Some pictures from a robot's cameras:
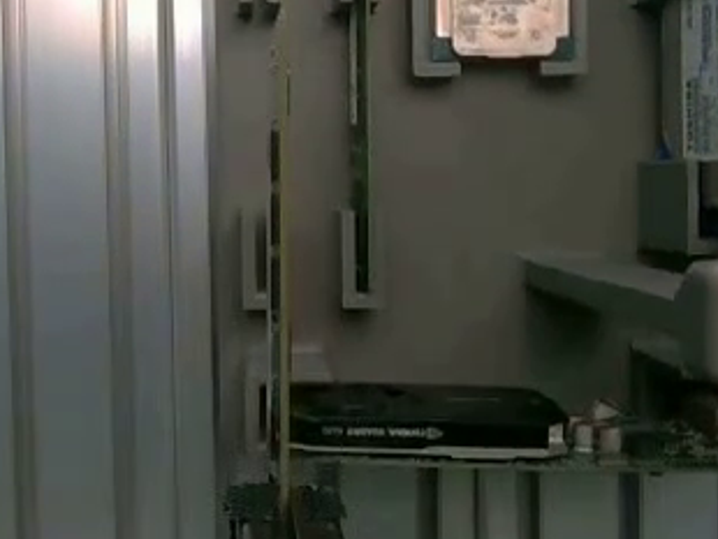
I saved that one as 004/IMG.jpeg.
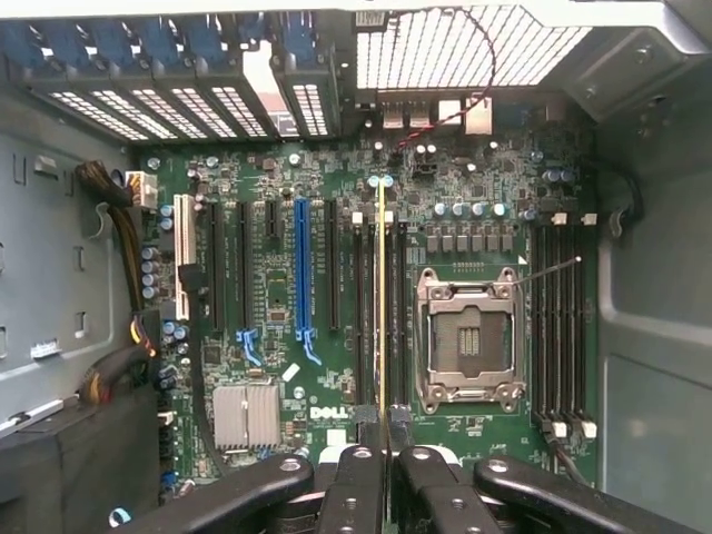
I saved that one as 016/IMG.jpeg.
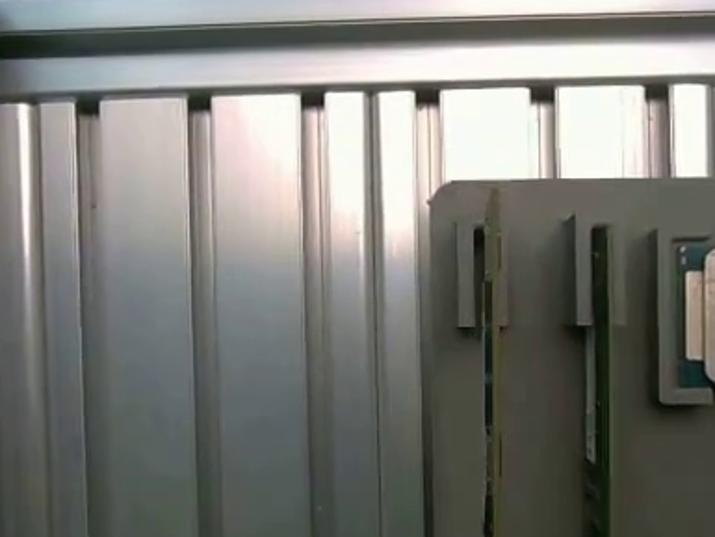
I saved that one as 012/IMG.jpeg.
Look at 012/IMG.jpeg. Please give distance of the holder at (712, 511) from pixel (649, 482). Roughly 0.9 inches
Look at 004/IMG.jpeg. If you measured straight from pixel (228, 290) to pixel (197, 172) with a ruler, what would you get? Roughly 1.9 inches
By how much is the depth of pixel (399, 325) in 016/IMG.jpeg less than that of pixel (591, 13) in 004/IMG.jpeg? 2.0 inches
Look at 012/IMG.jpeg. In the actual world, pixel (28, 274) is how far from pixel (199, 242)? Roughly 2.4 inches
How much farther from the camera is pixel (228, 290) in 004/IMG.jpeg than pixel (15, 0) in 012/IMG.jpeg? 2.8 inches
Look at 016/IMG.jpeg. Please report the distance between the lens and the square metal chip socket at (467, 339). Roughly 12.0 inches
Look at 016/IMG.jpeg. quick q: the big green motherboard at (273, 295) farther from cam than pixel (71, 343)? Yep
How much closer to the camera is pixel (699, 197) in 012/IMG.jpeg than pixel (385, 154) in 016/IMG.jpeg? 2.8 inches
